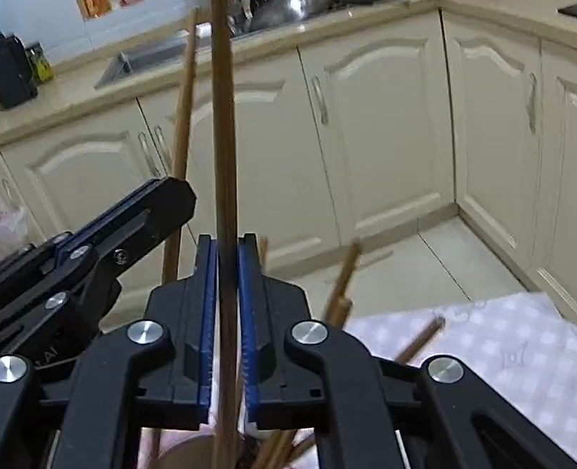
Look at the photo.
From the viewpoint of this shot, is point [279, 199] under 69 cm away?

No.

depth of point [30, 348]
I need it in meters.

It's roughly 0.092 m from the lens.

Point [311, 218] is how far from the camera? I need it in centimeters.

About 135.2 cm.

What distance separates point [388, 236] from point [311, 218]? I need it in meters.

~0.300 m

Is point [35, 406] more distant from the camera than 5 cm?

Yes.

